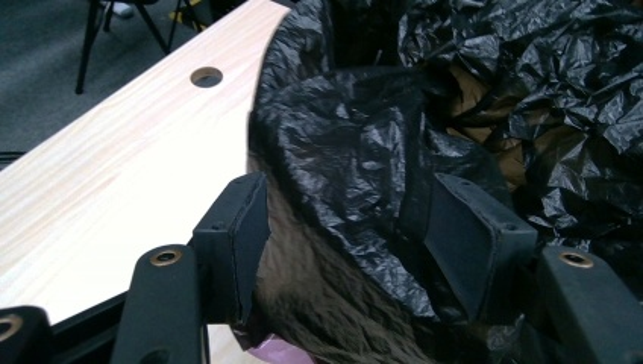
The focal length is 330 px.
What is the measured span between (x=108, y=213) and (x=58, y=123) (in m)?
1.154

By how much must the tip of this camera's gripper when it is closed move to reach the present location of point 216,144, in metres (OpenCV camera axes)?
(-0.151, -0.056, 0.333)

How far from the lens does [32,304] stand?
319mm

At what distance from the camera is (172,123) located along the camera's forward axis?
0.459 meters

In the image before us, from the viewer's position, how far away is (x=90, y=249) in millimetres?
353

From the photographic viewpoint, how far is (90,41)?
3.787ft

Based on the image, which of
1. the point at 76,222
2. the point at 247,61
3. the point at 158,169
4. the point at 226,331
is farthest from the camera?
the point at 247,61

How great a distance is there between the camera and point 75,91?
4.317ft

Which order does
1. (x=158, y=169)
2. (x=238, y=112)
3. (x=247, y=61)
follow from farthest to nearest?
(x=247, y=61), (x=238, y=112), (x=158, y=169)

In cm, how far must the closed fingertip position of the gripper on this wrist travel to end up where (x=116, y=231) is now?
35.3

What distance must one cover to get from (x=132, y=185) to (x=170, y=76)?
203 mm

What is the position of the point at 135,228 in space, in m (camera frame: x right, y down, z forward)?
(-0.209, 0.053, 0.371)

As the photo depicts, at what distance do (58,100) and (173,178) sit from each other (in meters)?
1.259

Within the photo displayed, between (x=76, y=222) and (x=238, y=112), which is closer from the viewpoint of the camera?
(x=76, y=222)

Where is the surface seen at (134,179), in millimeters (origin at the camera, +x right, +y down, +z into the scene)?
(-230, -2, 405)

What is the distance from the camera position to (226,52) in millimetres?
556

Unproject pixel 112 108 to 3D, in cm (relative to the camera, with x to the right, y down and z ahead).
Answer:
(-29.5, -10.4, 46.6)

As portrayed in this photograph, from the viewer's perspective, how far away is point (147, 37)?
60.72 inches

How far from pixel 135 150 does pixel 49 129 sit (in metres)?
1.098

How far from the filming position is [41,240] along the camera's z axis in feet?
1.161

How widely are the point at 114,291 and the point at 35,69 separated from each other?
1540mm

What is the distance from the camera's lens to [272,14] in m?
0.630

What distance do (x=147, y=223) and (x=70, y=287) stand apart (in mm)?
93

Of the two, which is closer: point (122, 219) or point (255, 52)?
point (122, 219)

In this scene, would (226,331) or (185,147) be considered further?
(185,147)

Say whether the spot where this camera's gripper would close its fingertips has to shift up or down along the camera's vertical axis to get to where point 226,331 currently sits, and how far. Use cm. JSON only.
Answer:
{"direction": "down", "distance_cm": 14.1}
